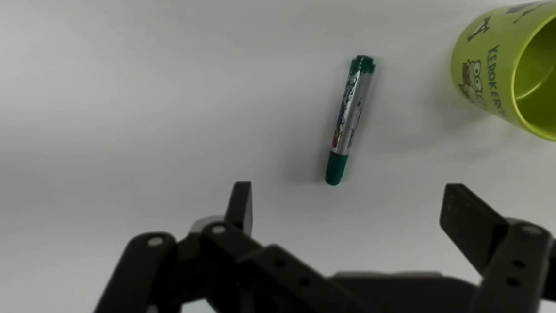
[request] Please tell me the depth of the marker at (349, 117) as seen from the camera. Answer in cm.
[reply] 31 cm
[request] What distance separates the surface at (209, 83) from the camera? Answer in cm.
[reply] 32 cm
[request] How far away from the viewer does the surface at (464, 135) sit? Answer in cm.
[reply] 32 cm
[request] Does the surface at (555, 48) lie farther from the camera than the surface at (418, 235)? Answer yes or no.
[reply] no
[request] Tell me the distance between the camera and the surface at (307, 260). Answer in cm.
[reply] 39 cm
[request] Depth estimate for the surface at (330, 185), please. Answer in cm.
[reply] 35 cm
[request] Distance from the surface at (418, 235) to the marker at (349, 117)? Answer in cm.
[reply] 15 cm
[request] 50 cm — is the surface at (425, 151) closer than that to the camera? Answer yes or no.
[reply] yes
